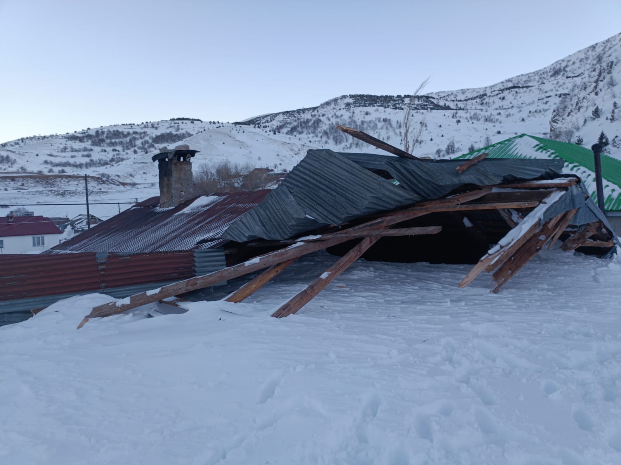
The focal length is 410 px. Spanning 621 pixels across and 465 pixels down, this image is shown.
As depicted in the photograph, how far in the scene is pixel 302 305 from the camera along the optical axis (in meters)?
5.88

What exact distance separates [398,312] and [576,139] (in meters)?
32.4

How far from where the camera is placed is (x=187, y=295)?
22.4 ft

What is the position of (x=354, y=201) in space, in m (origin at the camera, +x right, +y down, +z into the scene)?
(0.74, -0.53, 6.98)

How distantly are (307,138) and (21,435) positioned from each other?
7651 cm

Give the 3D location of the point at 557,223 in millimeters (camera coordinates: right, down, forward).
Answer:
(5136, -189, 8594)

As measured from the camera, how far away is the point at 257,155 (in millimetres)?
65375

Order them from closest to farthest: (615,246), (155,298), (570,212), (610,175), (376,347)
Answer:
(376,347)
(155,298)
(570,212)
(615,246)
(610,175)

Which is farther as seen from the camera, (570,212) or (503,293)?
(570,212)

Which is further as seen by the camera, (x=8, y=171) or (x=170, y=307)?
(x=8, y=171)

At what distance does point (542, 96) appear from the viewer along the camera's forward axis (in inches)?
2923

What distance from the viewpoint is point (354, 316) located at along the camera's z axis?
578cm

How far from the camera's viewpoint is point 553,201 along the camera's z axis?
7.66m

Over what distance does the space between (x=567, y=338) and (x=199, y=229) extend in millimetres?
7271

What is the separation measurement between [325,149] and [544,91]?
86570mm

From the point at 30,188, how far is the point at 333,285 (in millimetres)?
51266

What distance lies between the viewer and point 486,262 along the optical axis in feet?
22.4

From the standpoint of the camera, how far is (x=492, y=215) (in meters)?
10.7

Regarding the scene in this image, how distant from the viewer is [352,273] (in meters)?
8.91

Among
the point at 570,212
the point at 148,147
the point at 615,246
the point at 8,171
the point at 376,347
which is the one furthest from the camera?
the point at 148,147

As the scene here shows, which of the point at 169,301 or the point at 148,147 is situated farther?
the point at 148,147

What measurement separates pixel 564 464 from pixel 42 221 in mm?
38527

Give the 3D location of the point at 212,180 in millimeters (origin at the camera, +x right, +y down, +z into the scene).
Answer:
(-8492, -4490, 35875)
